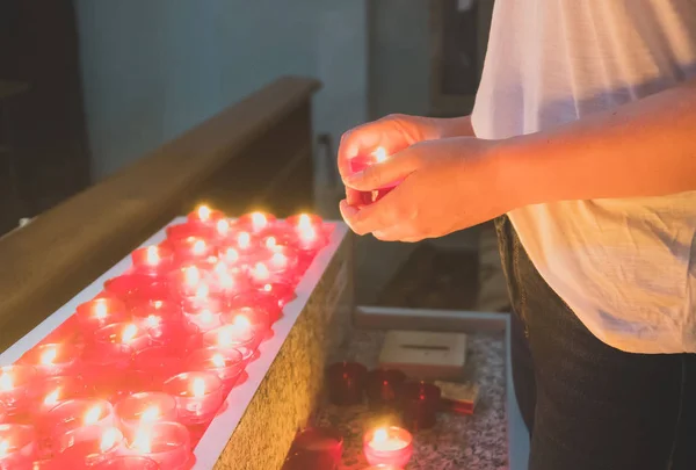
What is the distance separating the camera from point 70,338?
109cm

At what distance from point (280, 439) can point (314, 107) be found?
2682 mm

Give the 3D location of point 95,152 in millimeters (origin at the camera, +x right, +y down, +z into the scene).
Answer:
(-1226, -400, 3920)

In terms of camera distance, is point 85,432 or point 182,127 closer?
point 85,432

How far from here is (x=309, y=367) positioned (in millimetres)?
1284

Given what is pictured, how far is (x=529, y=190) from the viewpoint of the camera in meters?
0.73

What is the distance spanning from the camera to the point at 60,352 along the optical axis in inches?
40.1

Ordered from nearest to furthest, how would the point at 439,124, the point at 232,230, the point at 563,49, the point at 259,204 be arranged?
the point at 563,49 < the point at 439,124 < the point at 232,230 < the point at 259,204

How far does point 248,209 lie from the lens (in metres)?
2.50

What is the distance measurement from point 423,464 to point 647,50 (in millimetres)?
778

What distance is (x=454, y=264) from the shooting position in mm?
3826

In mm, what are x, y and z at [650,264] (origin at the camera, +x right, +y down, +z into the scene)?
(276, 26, 737)

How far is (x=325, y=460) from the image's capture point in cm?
115

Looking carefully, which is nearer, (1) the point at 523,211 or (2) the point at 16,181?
(1) the point at 523,211

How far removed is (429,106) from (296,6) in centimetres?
79

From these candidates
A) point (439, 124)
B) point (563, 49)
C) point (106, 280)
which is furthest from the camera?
point (106, 280)

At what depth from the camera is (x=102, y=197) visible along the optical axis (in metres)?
1.61

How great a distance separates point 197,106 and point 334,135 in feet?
2.22

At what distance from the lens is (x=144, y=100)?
3.82 meters

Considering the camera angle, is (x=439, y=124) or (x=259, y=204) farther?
(x=259, y=204)

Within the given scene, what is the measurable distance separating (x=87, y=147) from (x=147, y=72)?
0.48m

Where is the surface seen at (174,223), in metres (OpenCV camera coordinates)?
(-0.33, -0.02, 1.56)

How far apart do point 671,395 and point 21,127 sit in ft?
11.0
